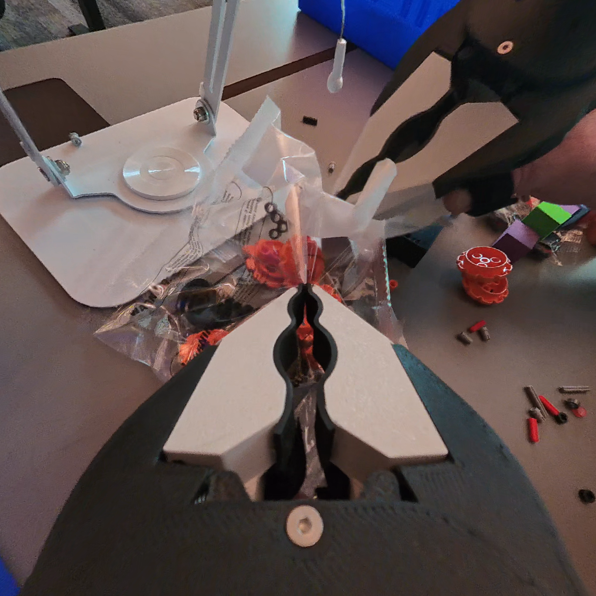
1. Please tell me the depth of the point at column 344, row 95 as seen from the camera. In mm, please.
381
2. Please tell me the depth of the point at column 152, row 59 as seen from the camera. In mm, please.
366
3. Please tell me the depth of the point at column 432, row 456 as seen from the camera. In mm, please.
60
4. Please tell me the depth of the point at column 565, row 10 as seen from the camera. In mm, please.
129
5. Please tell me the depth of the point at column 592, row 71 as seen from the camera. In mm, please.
121
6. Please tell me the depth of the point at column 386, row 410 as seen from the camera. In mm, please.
71
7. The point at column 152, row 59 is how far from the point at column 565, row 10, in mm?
392
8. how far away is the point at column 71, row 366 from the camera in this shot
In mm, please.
188
